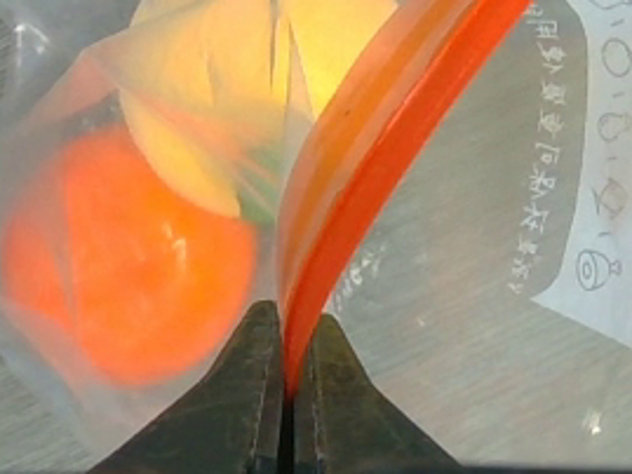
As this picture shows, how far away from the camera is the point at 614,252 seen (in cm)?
32.1

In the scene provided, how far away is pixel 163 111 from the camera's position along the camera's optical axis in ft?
0.990

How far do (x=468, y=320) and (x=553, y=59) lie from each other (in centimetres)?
9.5

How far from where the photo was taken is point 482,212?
324 mm

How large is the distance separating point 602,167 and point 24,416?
22.6 cm

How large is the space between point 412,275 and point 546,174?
0.058 meters

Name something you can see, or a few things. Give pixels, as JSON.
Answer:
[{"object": "red-orange zipper", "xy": [487, 5]}]

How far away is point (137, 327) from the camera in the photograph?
310mm

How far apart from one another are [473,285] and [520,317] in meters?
0.020

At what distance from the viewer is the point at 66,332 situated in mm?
323

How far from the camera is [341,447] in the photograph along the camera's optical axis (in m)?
0.089

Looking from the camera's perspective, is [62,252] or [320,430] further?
[62,252]

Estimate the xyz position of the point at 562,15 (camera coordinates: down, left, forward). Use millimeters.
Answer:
(-74, -83, 308)

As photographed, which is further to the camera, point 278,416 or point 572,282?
point 572,282

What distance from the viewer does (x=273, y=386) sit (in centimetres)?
11.0

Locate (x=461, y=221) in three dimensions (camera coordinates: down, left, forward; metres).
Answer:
(-0.005, -0.051, 0.325)

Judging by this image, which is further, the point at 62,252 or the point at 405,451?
the point at 62,252

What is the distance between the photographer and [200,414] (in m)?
0.099
